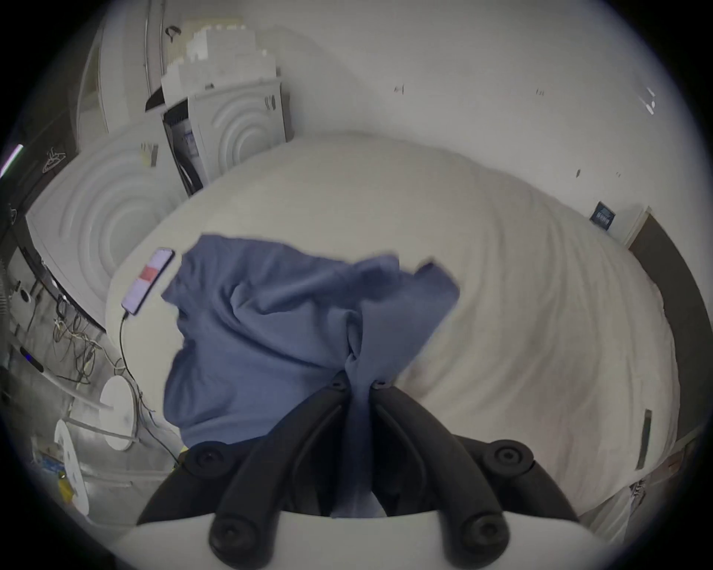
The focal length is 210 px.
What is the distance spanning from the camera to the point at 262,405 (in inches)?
6.87

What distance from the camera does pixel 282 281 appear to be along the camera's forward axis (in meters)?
0.27

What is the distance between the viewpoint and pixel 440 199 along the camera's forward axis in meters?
0.45

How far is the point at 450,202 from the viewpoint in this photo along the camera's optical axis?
0.45 meters

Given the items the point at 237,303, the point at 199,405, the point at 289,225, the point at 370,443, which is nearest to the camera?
the point at 370,443

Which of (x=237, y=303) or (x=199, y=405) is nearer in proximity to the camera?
(x=199, y=405)

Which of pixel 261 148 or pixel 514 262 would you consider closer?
pixel 514 262

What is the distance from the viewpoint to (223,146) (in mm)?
621

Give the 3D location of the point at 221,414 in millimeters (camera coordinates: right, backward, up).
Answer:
(-141, -165, -135)

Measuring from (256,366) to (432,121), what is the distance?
1.12 meters

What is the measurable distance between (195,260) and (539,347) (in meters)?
0.58

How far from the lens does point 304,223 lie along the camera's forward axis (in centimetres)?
37.7

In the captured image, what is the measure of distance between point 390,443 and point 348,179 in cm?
54.2

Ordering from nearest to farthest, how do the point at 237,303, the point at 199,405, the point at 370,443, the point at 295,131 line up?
the point at 370,443 < the point at 199,405 < the point at 237,303 < the point at 295,131

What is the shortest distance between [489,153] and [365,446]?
1.16 metres

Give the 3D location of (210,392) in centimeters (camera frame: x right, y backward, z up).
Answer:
(-16.1, -17.7, -11.7)

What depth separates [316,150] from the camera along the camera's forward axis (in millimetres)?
667

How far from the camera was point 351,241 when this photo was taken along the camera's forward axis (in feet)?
1.14

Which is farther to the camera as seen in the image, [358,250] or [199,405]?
[358,250]

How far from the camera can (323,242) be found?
1.129ft

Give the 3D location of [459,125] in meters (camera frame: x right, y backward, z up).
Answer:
(0.474, -0.719, 0.741)

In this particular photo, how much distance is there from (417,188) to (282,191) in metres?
0.33

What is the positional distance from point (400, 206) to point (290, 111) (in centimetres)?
110.5
